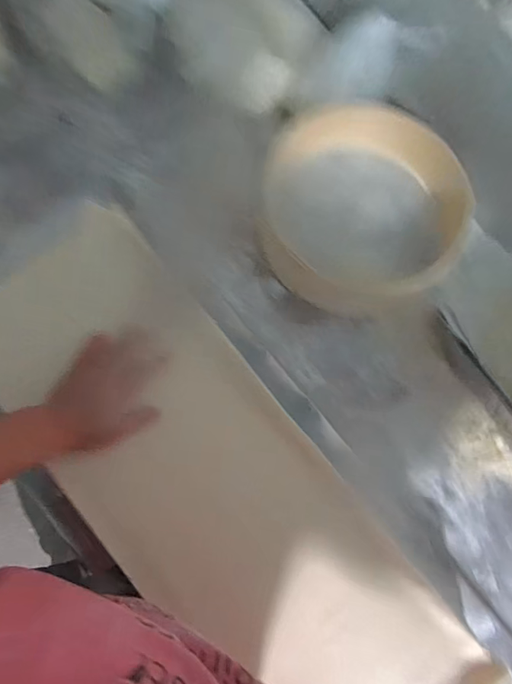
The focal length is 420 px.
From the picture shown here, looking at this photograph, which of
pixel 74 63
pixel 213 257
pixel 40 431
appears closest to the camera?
pixel 40 431

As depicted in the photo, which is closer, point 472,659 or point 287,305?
point 472,659

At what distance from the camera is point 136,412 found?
460 millimetres

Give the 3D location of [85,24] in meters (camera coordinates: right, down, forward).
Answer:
(-0.260, -0.460, 0.725)

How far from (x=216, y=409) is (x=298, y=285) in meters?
0.285

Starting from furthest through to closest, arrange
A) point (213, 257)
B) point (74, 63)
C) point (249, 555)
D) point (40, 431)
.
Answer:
point (74, 63) → point (213, 257) → point (249, 555) → point (40, 431)

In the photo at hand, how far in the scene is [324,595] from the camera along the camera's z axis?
416 millimetres

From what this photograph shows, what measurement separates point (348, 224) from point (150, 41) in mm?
421

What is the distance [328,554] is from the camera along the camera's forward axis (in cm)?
43.1

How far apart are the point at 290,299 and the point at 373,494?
0.320 meters

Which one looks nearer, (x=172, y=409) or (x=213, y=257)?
(x=172, y=409)

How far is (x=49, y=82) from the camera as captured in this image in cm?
75.0

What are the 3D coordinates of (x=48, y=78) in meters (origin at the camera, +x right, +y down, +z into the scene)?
(-0.333, -0.403, 0.748)

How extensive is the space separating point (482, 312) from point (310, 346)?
0.273 metres

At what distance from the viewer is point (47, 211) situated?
2.233 feet

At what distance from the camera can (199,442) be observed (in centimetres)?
47.8

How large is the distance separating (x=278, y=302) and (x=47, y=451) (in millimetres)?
406

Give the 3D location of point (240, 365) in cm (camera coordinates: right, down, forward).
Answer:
(-1.9, 3.3, 50.2)

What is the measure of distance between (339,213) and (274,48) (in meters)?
0.277

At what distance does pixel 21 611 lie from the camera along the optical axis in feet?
0.617

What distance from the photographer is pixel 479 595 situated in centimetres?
54.1

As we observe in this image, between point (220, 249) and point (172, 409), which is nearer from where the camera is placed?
point (172, 409)

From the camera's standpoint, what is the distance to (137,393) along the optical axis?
18.30 inches
